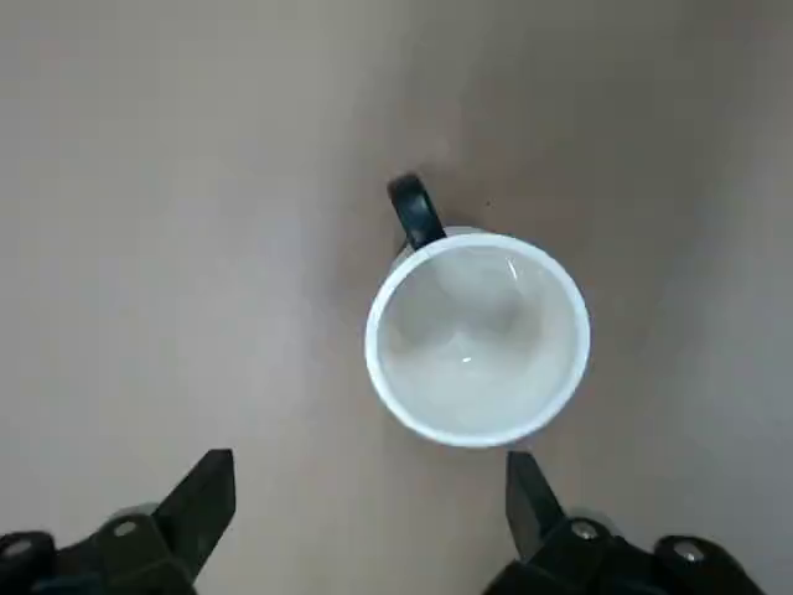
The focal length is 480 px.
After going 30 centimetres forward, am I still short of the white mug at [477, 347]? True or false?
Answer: false
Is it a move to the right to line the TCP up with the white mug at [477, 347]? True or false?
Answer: true
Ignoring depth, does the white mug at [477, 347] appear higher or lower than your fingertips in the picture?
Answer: higher
